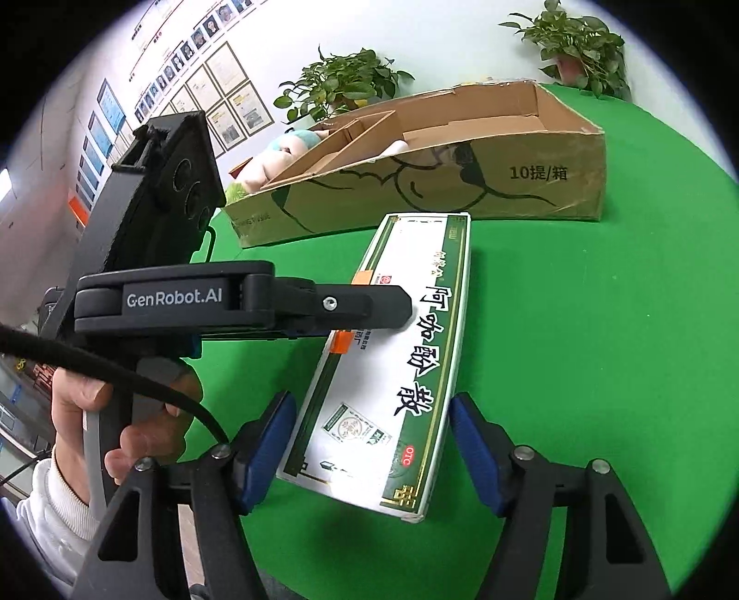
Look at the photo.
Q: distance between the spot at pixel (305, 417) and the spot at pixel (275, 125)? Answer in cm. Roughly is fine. 168 centimeters
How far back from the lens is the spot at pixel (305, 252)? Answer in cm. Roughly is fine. 29 centimeters
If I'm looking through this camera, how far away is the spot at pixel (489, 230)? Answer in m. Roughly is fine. 0.21 meters
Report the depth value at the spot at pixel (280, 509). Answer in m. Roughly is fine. 0.13 meters
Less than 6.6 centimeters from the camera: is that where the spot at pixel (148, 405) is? nope
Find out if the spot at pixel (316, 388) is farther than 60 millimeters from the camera yep
